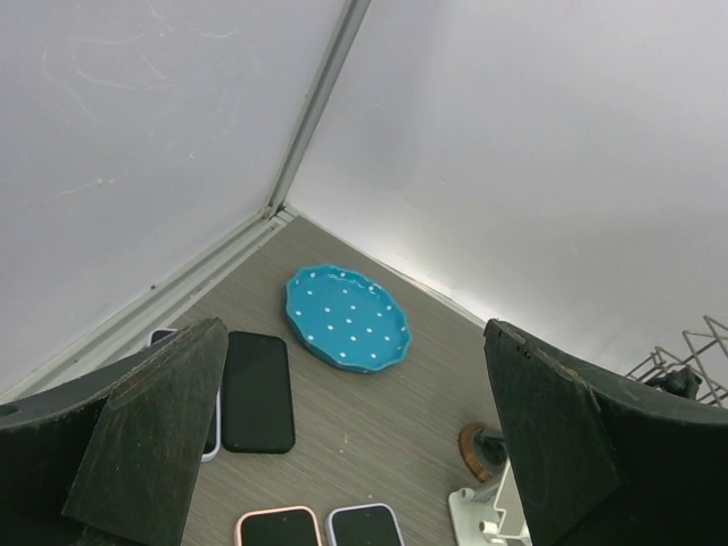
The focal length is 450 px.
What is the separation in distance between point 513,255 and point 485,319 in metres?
0.143

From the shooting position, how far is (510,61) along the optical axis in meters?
0.639

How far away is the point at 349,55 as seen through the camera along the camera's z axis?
0.699 meters

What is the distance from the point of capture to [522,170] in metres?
0.704

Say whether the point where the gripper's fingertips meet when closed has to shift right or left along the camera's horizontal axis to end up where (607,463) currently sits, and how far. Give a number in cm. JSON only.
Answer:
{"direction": "right", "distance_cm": 4.5}

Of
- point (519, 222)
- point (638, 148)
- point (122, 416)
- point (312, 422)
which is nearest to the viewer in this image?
point (122, 416)

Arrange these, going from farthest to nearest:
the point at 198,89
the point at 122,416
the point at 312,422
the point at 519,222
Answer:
the point at 519,222 → the point at 312,422 → the point at 198,89 → the point at 122,416

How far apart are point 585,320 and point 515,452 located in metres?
0.757

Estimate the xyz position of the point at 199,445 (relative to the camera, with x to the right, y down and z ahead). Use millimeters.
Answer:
(-46, 48, 124)

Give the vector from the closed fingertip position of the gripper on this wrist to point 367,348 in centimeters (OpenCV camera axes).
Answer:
(0.7, 8.2, 46.6)

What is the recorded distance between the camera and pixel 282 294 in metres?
0.634

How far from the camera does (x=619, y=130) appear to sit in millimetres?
638

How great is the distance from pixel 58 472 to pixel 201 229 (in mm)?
597

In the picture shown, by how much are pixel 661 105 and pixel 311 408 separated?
61.8cm

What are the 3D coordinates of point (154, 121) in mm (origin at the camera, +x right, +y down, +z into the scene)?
(-189, -138, 397)

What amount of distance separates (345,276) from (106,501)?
625 millimetres

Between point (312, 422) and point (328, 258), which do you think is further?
point (328, 258)

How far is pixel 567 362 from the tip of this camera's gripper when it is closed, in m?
0.069

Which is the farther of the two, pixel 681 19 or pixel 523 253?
pixel 523 253

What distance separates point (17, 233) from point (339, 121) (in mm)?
531

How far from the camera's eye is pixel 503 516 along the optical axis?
17.16 inches

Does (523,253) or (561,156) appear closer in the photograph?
(561,156)

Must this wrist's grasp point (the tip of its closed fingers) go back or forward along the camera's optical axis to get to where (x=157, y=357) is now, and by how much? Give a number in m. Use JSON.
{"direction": "back", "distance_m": 0.045}

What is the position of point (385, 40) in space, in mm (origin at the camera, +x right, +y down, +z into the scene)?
(30, -357, 675)

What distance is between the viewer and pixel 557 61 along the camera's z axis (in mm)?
622

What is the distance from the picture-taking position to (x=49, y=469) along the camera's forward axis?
0.064 m

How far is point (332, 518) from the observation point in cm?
42.2
